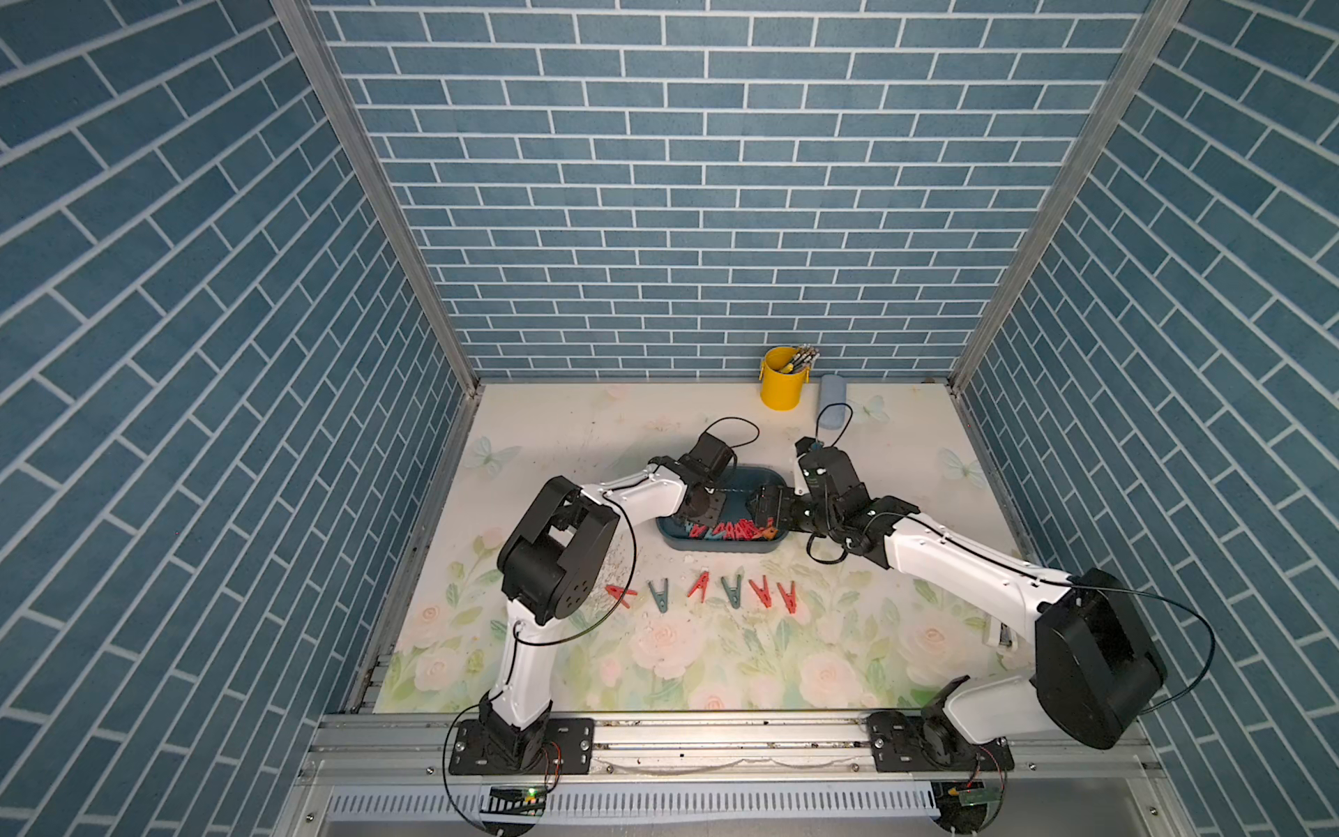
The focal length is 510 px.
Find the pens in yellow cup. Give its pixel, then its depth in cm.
(802, 360), 105.4 cm
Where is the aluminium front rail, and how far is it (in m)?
(339, 750), 0.761 m
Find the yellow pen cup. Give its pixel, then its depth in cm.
(782, 388), 114.8 cm
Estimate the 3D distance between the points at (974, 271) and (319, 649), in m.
1.331
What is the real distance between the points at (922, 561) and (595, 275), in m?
0.806
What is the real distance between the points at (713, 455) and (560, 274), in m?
0.524
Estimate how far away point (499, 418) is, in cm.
117.7
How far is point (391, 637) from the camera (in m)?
0.878
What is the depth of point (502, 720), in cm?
64.0
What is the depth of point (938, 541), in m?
0.563
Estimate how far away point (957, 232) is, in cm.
97.8
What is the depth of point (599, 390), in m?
1.233
